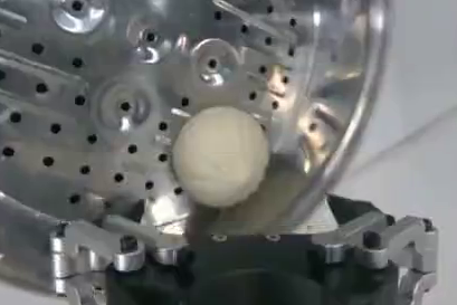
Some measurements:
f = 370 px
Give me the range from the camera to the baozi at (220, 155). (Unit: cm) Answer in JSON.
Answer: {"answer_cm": 26.5}
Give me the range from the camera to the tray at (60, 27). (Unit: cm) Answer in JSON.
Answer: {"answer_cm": 23.4}
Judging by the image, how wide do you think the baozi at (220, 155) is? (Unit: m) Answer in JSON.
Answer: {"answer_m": 0.072}
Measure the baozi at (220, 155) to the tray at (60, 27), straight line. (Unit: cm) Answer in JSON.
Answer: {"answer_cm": 13.5}
